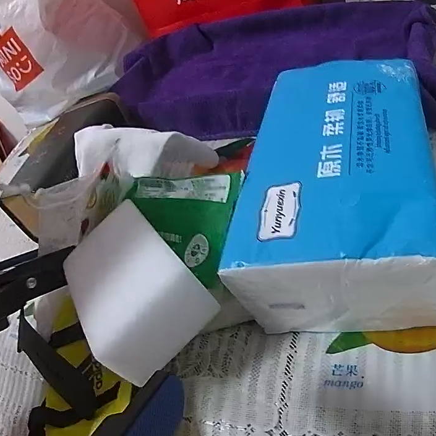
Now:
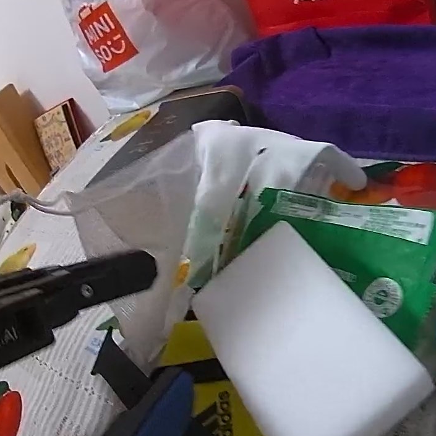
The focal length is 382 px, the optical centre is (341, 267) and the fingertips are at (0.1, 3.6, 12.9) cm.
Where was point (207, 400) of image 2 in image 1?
[83, 353]
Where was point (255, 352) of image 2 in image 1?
[99, 307]
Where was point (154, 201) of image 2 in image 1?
[53, 202]
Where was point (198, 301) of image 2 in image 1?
[67, 276]
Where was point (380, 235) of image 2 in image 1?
[197, 201]
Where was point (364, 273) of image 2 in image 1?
[187, 233]
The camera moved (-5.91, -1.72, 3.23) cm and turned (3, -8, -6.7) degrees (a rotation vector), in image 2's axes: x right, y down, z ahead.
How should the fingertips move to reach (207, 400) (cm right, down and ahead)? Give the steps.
In image 1: (83, 353)
Lens distortion: too large to triangulate
Depth by eye ≈ 14.8 cm
Right of the camera ≈ -5.7 cm
Down from the camera ≈ 5.6 cm
From the fingertips = (right, down, depth) - fingertips = (-5.7, 5.6, 14.8) - (0.1, 3.6, 12.9) = (-5.8, 2.0, 1.9) cm
Between the fingers? no
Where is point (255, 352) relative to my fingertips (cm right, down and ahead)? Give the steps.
In image 1: (99, 307)
Lens distortion: too large to triangulate
Depth by eye ≈ 11.7 cm
Right of the camera = (x - centre x) · depth / focal length = (255 - 341) · 11.7 / 382 = -2.6 cm
Down from the camera = (y - centre y) · depth / focal length = (352 - 267) · 11.7 / 382 = 2.6 cm
From the fingertips = (right, down, depth) - fingertips = (-2.6, 2.6, 11.7) - (0.1, 3.6, 12.9) = (-2.7, -1.0, -1.2) cm
Between the fingers? maybe
